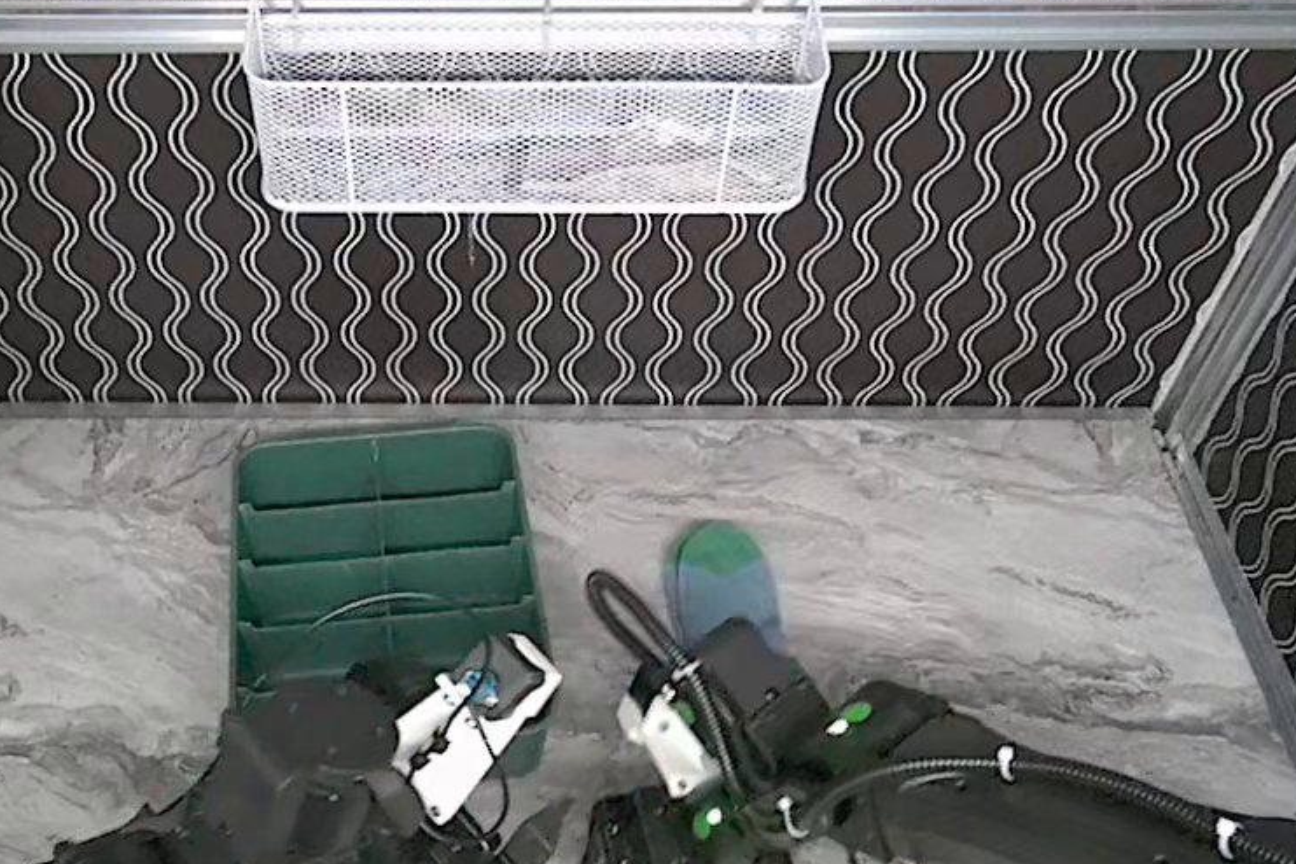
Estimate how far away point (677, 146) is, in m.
0.973
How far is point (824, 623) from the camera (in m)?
1.085
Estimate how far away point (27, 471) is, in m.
1.184
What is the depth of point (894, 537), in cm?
114.3
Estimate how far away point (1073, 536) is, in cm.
115.1
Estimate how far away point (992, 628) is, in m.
1.086
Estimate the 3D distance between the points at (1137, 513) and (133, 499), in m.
0.894
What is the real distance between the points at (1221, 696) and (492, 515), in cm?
59.4
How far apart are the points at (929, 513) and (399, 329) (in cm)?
50.6
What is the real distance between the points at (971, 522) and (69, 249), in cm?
82.7
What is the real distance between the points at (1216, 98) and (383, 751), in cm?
88.8
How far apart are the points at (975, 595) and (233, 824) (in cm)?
77.4
